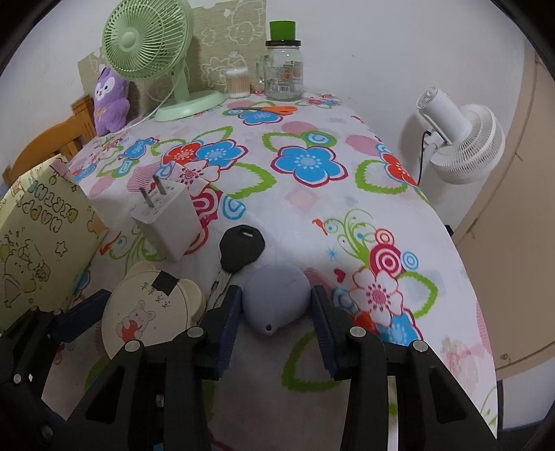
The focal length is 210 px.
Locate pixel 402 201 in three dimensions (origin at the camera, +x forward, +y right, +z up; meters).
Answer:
(0.183, 0.126, 0.036)

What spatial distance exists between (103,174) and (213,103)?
0.275 meters

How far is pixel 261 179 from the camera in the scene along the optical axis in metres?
0.204

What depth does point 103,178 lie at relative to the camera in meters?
0.241

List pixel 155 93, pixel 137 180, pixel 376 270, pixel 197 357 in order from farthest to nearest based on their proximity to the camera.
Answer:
pixel 155 93 → pixel 137 180 → pixel 376 270 → pixel 197 357

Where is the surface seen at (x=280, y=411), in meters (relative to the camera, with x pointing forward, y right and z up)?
(0.086, 0.003, -0.092)

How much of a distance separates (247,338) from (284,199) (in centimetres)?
11.9

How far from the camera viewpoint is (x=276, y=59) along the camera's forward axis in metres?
0.317

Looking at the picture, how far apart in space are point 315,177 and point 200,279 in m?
0.142

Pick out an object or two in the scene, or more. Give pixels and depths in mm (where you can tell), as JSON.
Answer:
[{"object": "flower-clothed counter", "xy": [312, 194], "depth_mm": 189}, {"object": "white fan", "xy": [461, 138]}, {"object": "plain white wall", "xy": [381, 52]}]

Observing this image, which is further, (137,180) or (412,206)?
(137,180)

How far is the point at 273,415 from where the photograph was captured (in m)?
0.084

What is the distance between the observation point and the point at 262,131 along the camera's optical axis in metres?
0.281

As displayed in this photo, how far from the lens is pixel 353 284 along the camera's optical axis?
0.132 m

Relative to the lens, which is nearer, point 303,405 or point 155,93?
point 303,405

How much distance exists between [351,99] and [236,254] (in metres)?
0.595

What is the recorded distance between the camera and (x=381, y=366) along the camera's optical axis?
5.5cm

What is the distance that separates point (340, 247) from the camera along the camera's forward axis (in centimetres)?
15.1
